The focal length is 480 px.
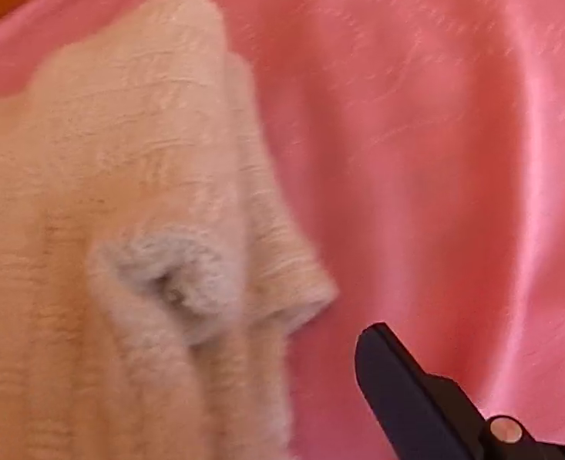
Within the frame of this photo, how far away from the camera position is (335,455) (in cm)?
14.0

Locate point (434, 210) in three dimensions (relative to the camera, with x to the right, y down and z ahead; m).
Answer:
(0.057, -0.006, 0.170)

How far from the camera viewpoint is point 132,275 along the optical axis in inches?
4.99

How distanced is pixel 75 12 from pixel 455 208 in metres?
0.357

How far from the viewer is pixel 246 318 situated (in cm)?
14.6

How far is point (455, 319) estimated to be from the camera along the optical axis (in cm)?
14.8

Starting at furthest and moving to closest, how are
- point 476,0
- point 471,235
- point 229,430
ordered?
point 476,0, point 471,235, point 229,430

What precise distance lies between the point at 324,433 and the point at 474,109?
136 mm

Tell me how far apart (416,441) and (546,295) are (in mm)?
85

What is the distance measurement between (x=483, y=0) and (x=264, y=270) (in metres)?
0.181

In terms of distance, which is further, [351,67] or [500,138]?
[351,67]

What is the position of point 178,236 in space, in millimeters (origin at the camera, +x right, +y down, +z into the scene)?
(-28, 2, 125)

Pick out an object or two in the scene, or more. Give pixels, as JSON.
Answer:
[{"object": "sweater", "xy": [96, 266]}]

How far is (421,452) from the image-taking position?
0.274 ft

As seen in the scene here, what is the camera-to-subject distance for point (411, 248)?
0.166 m

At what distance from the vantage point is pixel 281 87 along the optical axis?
0.224m

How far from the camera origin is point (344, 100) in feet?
0.683
